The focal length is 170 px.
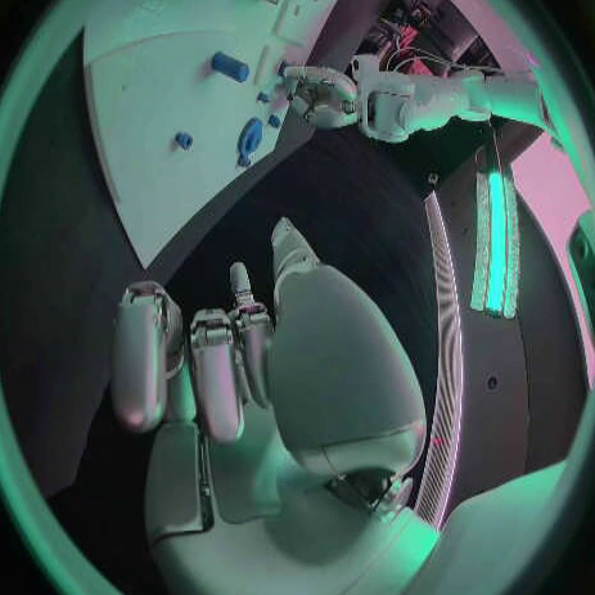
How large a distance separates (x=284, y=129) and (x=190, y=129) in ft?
1.152

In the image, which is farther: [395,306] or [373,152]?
[373,152]

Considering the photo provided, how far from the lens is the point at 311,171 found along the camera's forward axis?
1180 millimetres

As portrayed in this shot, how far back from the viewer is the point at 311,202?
3.516 ft

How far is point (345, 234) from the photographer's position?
1115mm

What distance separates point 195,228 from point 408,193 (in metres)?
2.687

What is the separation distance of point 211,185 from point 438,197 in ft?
10.492

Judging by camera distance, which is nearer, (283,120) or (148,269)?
(148,269)

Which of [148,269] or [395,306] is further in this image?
[395,306]

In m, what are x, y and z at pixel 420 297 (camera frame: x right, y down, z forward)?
(1.105, 0.004, 1.332)

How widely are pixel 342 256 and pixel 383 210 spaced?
84.4 centimetres

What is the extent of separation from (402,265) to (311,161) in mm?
1036

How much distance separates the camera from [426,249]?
5.556 feet

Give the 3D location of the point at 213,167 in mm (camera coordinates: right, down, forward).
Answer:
(-132, -165, 227)

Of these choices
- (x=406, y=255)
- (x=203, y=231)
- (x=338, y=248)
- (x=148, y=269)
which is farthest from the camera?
(x=406, y=255)

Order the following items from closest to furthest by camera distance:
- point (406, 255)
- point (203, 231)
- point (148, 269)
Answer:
point (148, 269) < point (203, 231) < point (406, 255)

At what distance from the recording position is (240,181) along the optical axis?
0.361 m

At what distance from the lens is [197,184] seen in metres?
0.213

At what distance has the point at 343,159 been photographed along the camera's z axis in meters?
1.466

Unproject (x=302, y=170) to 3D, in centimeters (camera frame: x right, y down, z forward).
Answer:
(4.1, -74.5, 114.0)

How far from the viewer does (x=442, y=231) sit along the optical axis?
1760 mm

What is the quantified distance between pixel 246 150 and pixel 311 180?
101.2 cm

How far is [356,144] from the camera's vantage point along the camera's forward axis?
176.0cm
